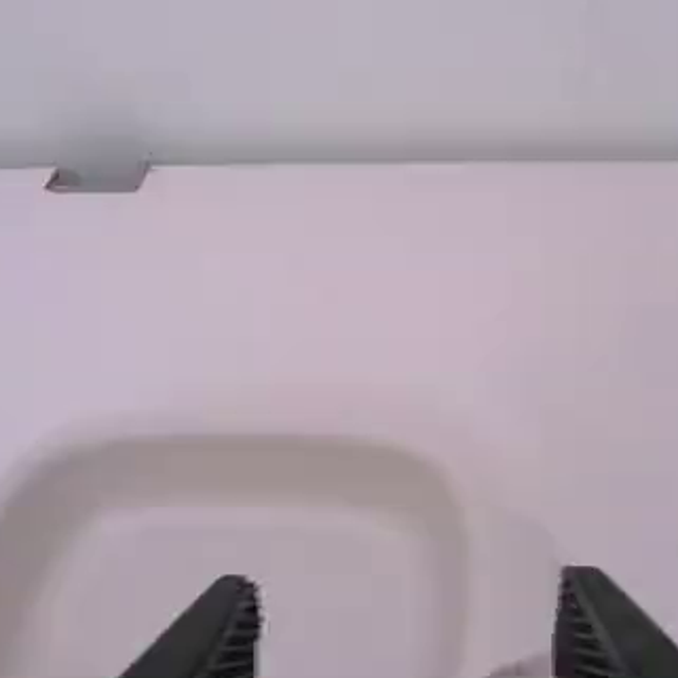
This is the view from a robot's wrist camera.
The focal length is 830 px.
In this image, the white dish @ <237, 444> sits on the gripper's left.
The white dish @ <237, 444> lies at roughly 34 cm from the camera.
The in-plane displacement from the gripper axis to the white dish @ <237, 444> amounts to 7 cm to the left and 12 cm down.
